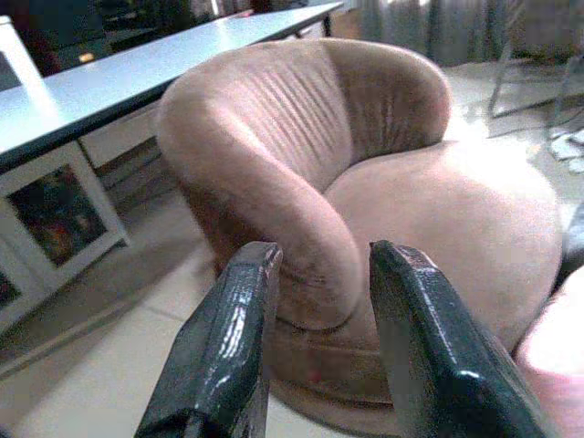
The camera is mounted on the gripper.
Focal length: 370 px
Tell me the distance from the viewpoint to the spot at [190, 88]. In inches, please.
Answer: About 26.5 in.
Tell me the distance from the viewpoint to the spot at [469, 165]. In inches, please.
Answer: About 33.8 in.
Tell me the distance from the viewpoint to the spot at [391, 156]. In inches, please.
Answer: About 39.5 in.
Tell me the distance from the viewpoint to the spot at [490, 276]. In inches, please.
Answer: About 23.4 in.
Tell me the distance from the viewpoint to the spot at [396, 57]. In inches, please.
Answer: About 37.3 in.
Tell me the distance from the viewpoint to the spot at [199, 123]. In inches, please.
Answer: About 22.9 in.
